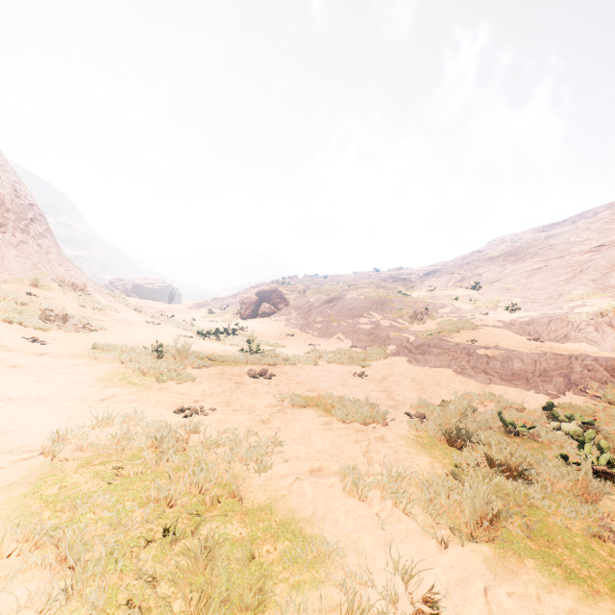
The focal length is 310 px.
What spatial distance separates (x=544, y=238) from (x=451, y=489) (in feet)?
108

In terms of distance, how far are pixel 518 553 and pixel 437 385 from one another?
6900 mm

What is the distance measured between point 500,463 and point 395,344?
9819 mm

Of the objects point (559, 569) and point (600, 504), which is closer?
point (559, 569)

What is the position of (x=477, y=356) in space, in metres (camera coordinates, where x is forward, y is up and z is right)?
(10.08, -1.62, 5.56)

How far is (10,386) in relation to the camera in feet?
11.7

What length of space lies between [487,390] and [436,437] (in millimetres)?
5147

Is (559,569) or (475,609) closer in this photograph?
(475,609)

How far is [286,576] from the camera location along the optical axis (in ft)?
5.35

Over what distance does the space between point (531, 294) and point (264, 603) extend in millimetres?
18865

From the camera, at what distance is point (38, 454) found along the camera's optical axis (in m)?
2.33

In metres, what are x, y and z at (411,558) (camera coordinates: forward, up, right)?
(1.90, -1.55, 0.64)

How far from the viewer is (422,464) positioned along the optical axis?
332cm

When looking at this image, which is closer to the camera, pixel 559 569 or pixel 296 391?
pixel 559 569

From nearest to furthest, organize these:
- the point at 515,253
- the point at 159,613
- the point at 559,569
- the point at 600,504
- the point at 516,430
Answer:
the point at 159,613 → the point at 559,569 → the point at 600,504 → the point at 516,430 → the point at 515,253

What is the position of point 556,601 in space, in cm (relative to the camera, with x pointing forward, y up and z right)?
(172, -165, 140)

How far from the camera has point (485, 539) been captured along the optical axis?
7.17 ft

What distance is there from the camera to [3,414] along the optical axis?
2.89m

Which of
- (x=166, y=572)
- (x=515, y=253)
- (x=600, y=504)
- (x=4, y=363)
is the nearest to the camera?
(x=166, y=572)

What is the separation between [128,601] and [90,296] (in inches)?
522

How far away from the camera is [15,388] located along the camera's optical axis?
3.54 m

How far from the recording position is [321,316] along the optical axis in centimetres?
1927

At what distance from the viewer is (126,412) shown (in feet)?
10.6
